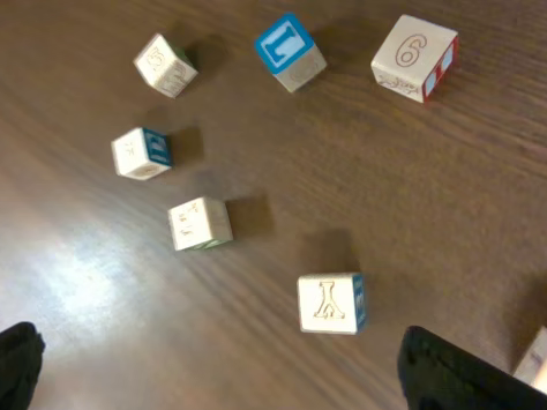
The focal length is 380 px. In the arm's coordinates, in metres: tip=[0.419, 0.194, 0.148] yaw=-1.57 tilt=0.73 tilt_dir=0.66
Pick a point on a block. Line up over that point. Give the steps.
Block: pixel (418, 52)
Where the gripper would land: (331, 297)
Offset right in the image ≈ 0.050 m
Offset up in the image ≈ 0.128 m
Image right, in the arm's axes = (cos(yaw), sin(yaw)) = (cos(-1.57), sin(-1.57)) = (0.001, -1.000)
Image up, in the arm's axes = (-sin(yaw), cos(yaw)) = (1.000, 0.001)
Move = offset right × image right + offset up × image up = 0.050 × (0.001, -1.000) + 0.128 × (1.000, 0.001) = (0.128, -0.050) m
Target = tip + move = (0.419, 0.194) + (0.128, -0.050) = (0.547, 0.144) m
Distance to move = √(0.128² + (-0.050)²) = 0.137 m
Already lined up (within 0.02 m)? 0.137 ≥ 0.02, so no
